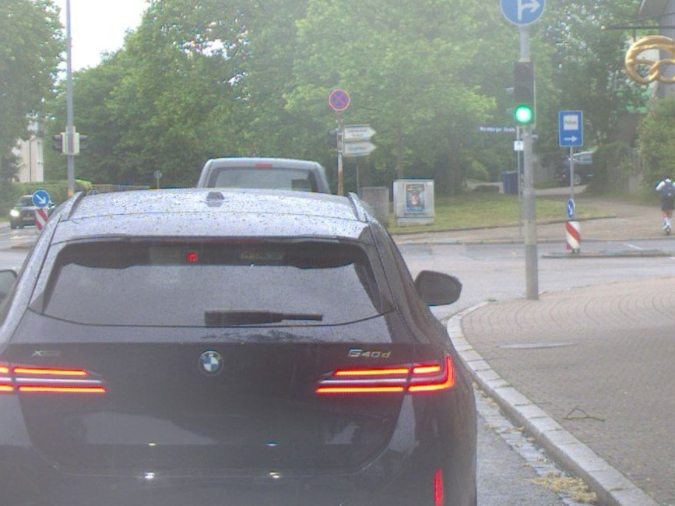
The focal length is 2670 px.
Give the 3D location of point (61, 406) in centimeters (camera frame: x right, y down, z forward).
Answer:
(-90, 50, 866)

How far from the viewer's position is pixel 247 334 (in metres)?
8.68

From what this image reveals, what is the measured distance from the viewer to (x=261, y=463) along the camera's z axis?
8657 mm

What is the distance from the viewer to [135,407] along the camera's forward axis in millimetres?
8656

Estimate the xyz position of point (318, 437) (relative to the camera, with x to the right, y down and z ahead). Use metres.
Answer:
(-0.06, 0.59, 8.62)

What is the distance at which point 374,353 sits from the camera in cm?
864

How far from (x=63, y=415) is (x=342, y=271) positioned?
102 centimetres

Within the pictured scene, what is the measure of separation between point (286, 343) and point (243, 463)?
0.41 meters

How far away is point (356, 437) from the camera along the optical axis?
868cm

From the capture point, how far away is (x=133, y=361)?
28.3ft

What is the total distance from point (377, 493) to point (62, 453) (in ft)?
3.39

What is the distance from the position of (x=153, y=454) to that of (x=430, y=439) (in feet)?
2.95

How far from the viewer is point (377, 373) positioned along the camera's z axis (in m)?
8.72

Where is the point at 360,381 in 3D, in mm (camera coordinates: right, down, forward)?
(73, 417, 8693)

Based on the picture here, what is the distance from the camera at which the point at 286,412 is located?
8.62 metres

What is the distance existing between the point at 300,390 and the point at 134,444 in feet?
1.85

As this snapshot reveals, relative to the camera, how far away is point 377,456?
8.69 m

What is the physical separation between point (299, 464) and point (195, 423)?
369 mm
